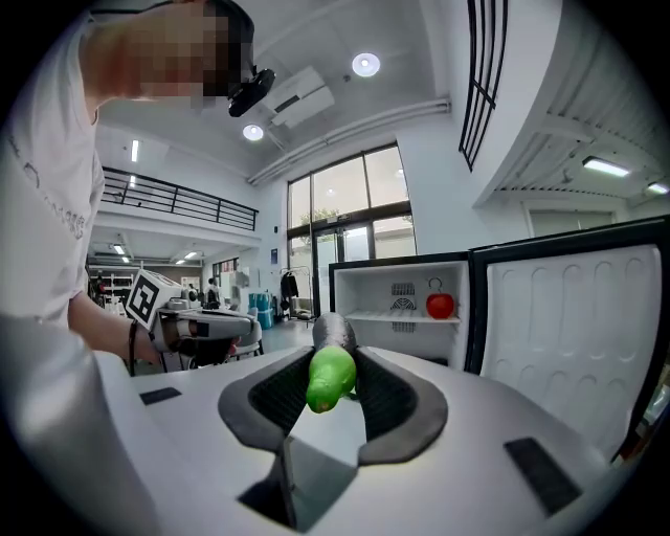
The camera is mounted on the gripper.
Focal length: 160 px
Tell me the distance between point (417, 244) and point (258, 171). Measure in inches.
About 206.6 inches.
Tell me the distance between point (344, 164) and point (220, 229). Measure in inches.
About 150.6 inches.
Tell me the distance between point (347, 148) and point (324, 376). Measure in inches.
About 180.1 inches.
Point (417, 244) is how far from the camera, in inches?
About 109.2 inches.
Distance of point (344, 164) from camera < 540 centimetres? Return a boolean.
True
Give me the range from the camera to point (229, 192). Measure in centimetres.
About 390.4 centimetres.
